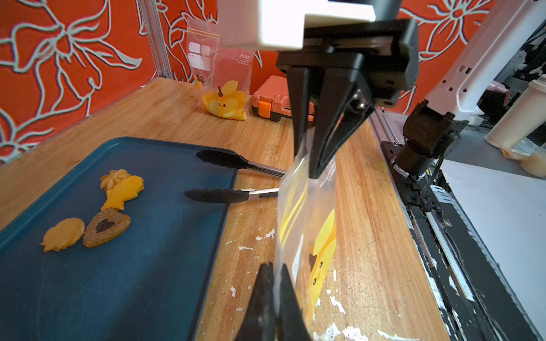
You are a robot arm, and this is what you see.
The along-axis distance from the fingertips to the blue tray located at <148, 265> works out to 10 cm.
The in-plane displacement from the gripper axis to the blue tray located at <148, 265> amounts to 16 cm left and 13 cm down.
